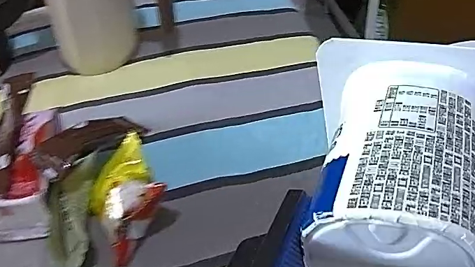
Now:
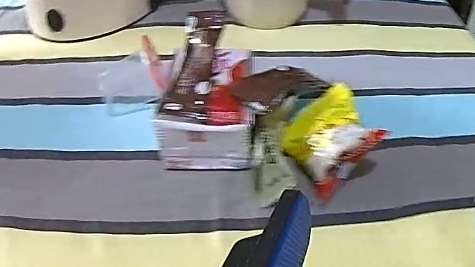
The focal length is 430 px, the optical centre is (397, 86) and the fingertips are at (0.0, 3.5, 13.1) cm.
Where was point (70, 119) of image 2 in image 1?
out of view
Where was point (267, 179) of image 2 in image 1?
[70, 246]
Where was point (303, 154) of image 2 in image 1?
[101, 215]
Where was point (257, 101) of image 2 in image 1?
[50, 167]
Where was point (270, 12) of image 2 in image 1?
[95, 57]
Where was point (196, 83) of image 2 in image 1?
out of view
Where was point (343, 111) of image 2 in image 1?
[130, 165]
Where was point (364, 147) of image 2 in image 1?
[145, 203]
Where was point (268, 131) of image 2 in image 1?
[67, 195]
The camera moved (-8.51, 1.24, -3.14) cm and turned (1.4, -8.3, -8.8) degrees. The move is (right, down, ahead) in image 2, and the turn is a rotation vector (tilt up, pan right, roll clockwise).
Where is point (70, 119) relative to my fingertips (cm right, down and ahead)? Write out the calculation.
In image 1: out of view, so can't triangulate
Estimated depth ≈ 22.1 cm
Right of the camera ≈ -21.3 cm
Down from the camera ≈ 2.2 cm
From the fingertips = (right, down, depth) - fingertips = (-21.3, 2.2, 22.1) - (0.0, 3.5, 13.1) = (-21.3, -1.3, 9.0) cm
Is that point where the fingertips would close? no
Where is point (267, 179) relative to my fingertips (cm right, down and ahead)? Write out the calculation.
In image 1: (70, 246)
Lens distortion: too large to triangulate
Estimated depth ≈ 21.4 cm
Right of the camera ≈ -6.8 cm
Down from the camera ≈ 4.9 cm
From the fingertips = (right, down, depth) - fingertips = (-6.8, 4.9, 21.4) - (0.0, 3.5, 13.1) = (-6.8, 1.4, 8.3) cm
Is that point where the fingertips would close? no
